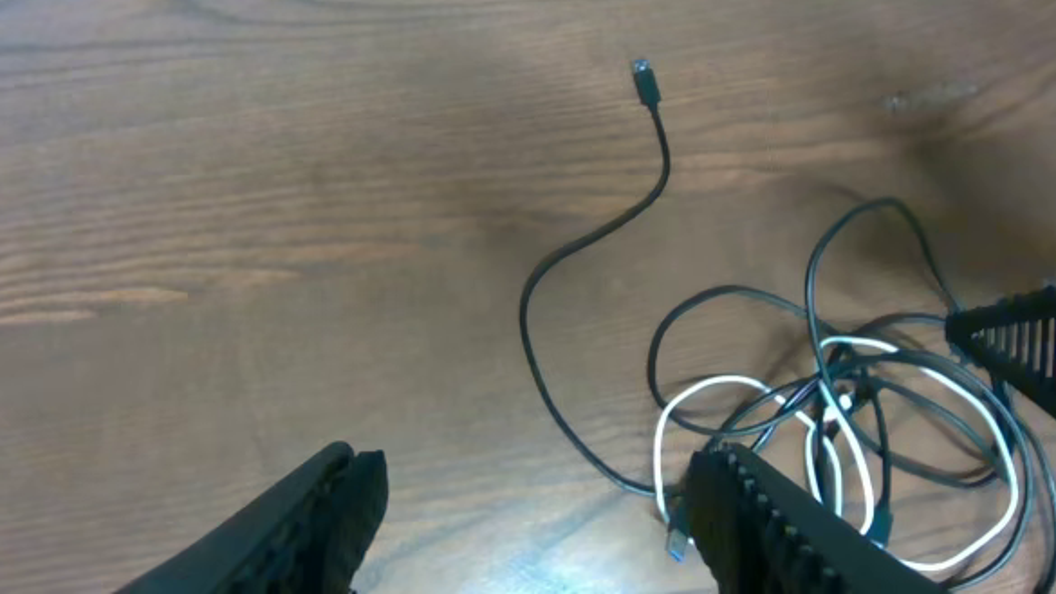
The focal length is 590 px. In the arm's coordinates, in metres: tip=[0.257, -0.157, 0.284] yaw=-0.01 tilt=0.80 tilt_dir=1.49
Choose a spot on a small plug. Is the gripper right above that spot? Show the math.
Small plug: at (645, 76)
Going straight down, the gripper lands at: (502, 477)
Offset right in the image ≈ 0.106 m
Offset up in the image ≈ 0.303 m
Image right, in the arm's axes = (cos(yaw), sin(yaw)) = (cos(-0.01), sin(-0.01)) = (1.000, -0.010)
Image up, in the arm's axes = (-sin(yaw), cos(yaw)) = (0.010, 1.000)
Move = offset right × image right + offset up × image up = 0.106 × (1.000, -0.010) + 0.303 × (0.010, 1.000) = (0.109, 0.302) m
Goal = tip + move = (0.257, -0.157) + (0.109, 0.302) = (0.366, 0.145) m
Length of the move = √(0.109² + 0.302²) = 0.321 m
Lined up (within 0.02 m)? 0.321 ≥ 0.02, so no
